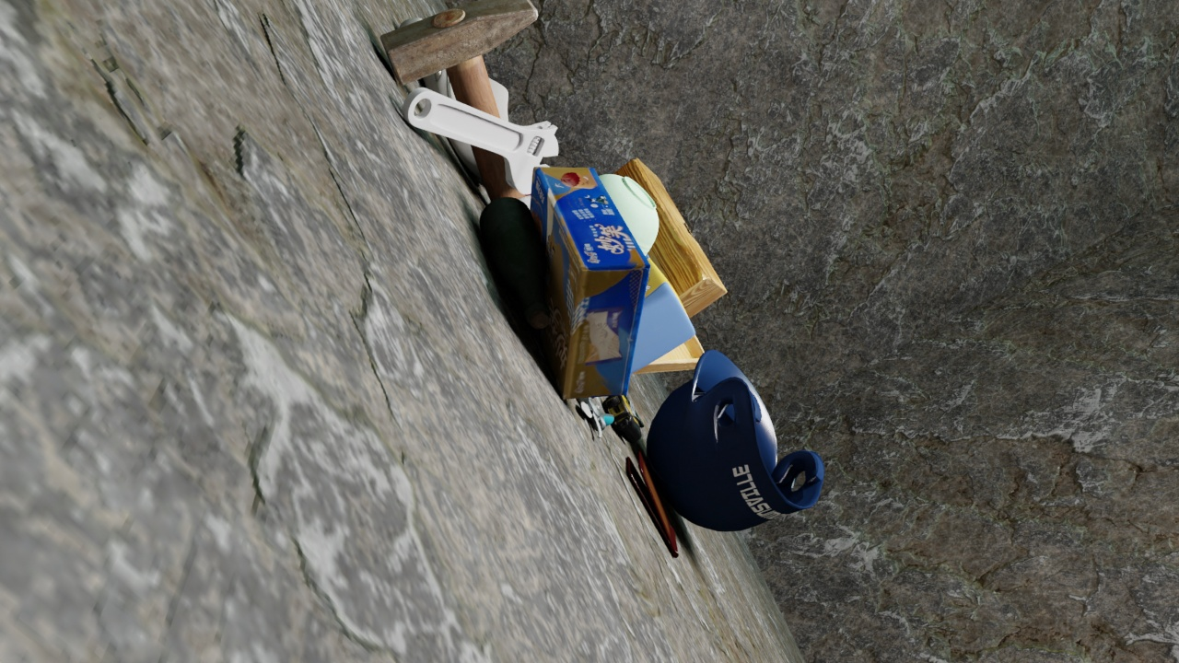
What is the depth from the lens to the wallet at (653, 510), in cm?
102.2
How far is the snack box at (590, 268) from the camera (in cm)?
85.5
